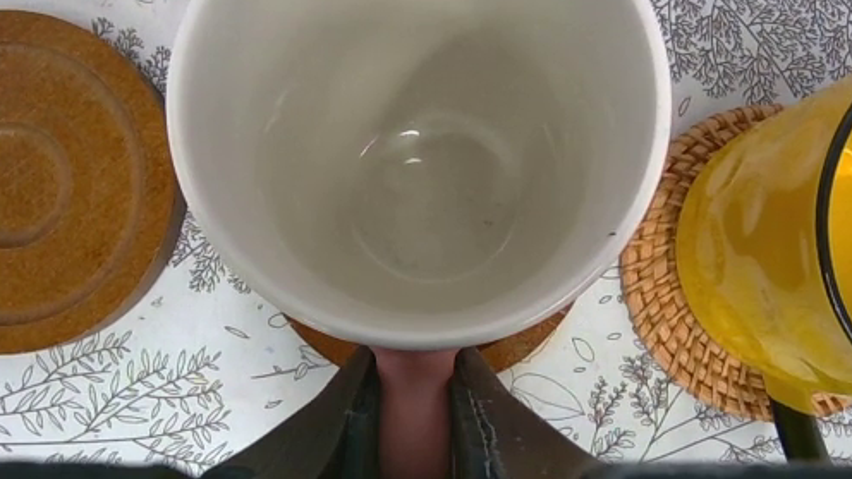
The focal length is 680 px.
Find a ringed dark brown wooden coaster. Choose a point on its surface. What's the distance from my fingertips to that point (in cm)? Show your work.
Where the fingertips would meet: at (416, 354), depth ≈ 14.9 cm
Ringed dark brown wooden coaster: at (23, 201), depth ≈ 21.5 cm
Ahead = object depth - fingertip depth = 21.5 - 14.9 = 6.6 cm
Right of the fingertips ≈ -12.7 cm
Down from the fingertips ≈ -4.1 cm
Total distance = √(ahead² + right² + down²) = √(6.6² + (-12.7)² + (-4.1)²) = 14.9 cm
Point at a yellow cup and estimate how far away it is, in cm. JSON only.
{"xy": [820, 229], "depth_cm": 13.6}
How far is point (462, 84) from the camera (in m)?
0.156
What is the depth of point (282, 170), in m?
0.138
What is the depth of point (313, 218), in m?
0.151
